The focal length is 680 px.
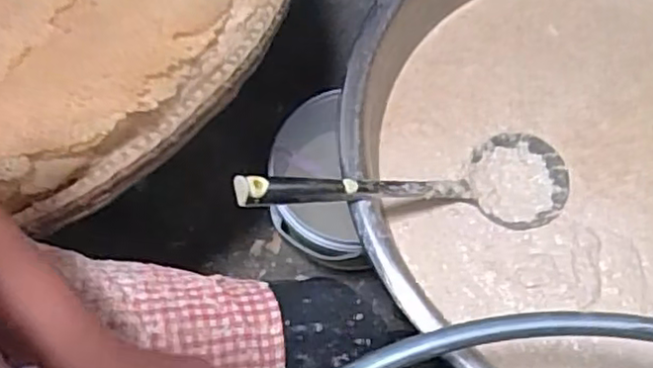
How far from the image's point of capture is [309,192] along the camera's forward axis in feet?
1.951

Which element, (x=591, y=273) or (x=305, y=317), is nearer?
(x=305, y=317)

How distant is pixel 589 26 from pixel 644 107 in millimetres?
117

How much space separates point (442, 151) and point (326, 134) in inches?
13.38

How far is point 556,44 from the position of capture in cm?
79.3

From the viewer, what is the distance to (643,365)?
0.651 meters

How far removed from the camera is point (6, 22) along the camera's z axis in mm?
649

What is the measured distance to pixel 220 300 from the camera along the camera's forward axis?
52.2 centimetres

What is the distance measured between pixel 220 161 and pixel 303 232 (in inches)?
12.54

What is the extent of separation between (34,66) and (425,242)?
1.383 ft

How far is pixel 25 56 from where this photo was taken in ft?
2.095

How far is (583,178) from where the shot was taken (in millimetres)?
732

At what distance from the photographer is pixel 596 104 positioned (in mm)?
765

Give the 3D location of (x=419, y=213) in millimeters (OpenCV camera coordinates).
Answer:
(99, 31, 721)

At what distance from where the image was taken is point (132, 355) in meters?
0.417

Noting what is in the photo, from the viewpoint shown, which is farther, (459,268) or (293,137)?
(293,137)

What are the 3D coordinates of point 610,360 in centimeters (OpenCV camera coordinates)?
(27.8, 17.3, 66.0)

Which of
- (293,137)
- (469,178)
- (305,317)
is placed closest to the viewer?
(305,317)

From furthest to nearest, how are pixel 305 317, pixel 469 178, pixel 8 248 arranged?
pixel 469 178 > pixel 305 317 > pixel 8 248

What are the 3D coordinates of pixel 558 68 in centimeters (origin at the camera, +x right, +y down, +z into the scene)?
(26.9, -13.4, 78.4)

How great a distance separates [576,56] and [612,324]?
409 millimetres

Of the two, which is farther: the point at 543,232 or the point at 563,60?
the point at 563,60

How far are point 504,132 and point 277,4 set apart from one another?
0.938 ft
